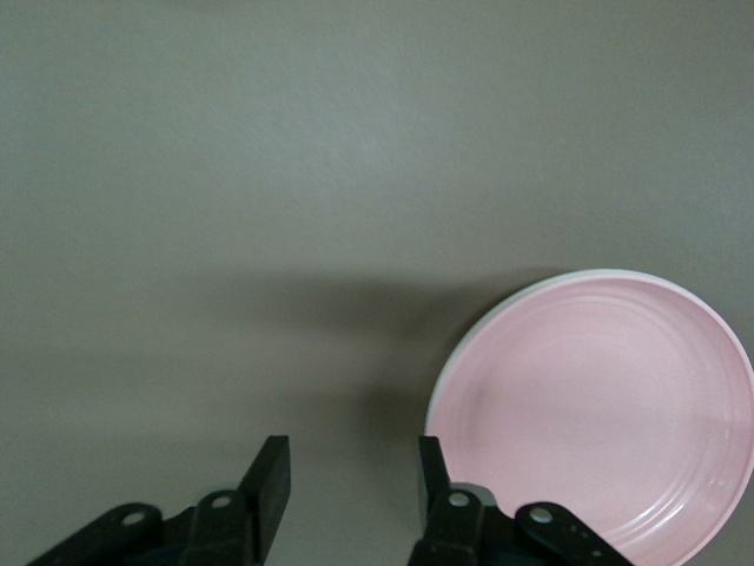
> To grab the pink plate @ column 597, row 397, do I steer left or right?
right
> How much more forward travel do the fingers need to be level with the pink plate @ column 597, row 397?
4.5 inches
